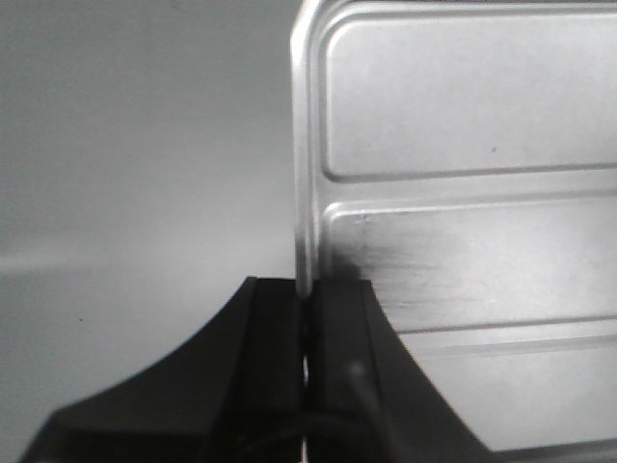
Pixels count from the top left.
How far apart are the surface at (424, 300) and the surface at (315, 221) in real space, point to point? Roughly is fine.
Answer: About 40 mm.
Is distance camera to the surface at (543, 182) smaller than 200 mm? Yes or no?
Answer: Yes.
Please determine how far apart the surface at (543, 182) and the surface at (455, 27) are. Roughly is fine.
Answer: About 48 mm.
